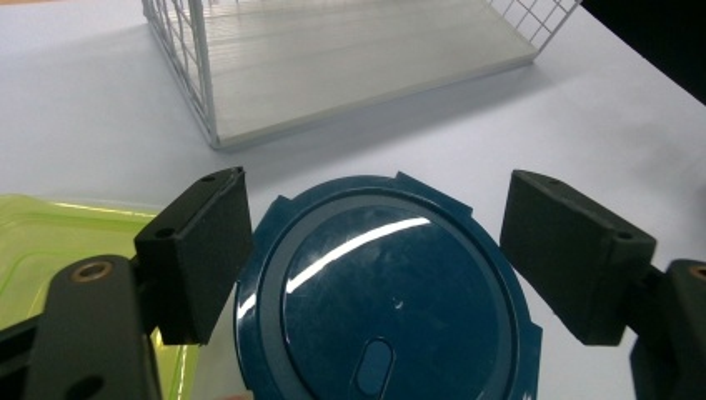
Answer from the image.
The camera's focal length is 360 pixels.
From where the picture was taken, the blue-lidded container @ (x=383, y=300) is about 0.172 m away.
Of the spot at (x=225, y=370) and the spot at (x=497, y=169), the more remote from the camera is the spot at (x=497, y=169).
Of the two, the spot at (x=448, y=322) and the spot at (x=600, y=132), the farther is the spot at (x=600, y=132).
Judging by eye, the spot at (x=89, y=280) is 0.067 m from the camera.
The distance from the camera to the spot at (x=543, y=40) comes out to 0.480 m.
The 3D distance between the spot at (x=543, y=40) and the blue-lidded container @ (x=383, y=300) comes to 0.470 m.
